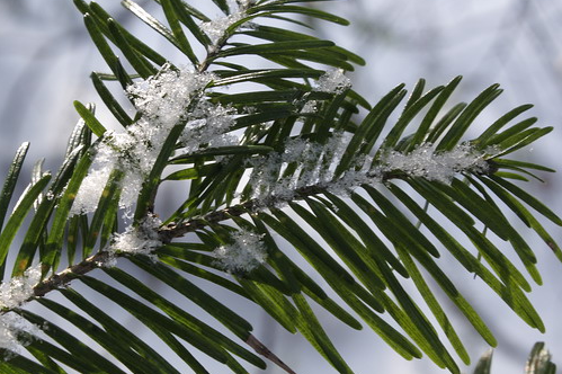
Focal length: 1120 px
I'm wondering how far the evergreen sprig at <212, 233> is from the snow clump at <149, 133>. Answer in millimeters.
approximately 22 mm
real length of the snow clump at <149, 133> (millimeters)?
approximately 36 mm
For this image, determine the depth of the snow clump at <149, 133>. Answer in millimeters.
approximately 204 mm
